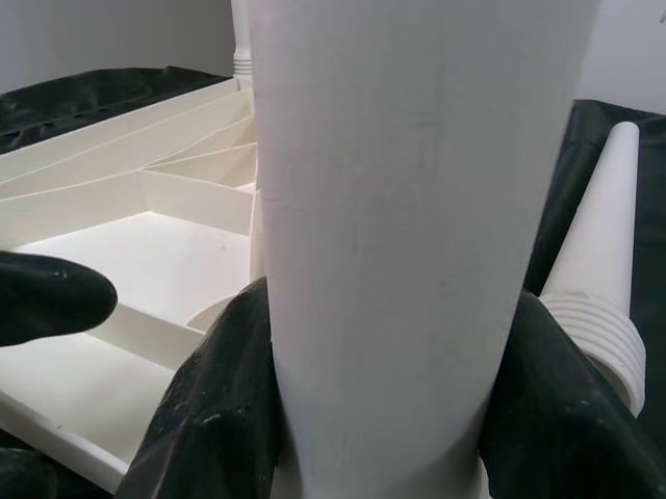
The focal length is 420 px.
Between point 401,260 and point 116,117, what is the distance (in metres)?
0.398

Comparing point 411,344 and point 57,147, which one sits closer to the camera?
point 411,344

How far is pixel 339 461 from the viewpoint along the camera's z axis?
63 millimetres

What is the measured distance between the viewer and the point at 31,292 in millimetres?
108

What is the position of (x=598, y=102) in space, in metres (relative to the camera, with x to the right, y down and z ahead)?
(0.291, -0.154, 0.458)

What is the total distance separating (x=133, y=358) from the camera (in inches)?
7.28

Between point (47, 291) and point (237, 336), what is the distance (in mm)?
76

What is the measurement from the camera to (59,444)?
5.30 inches

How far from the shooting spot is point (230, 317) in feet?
0.220

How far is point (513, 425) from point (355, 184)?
41 millimetres

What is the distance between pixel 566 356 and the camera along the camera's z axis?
5.9 centimetres

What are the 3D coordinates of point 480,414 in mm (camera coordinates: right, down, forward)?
(22, 26, 63)

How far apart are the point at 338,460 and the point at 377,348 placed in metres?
0.021

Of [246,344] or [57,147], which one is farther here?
[57,147]

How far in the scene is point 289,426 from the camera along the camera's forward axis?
6.5 cm

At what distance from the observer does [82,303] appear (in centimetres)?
11.5

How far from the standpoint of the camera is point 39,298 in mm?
109

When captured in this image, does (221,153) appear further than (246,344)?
Yes

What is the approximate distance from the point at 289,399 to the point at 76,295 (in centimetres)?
8.1

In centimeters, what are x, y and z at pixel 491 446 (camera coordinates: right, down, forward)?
(2.4, 3.1, 6.4)
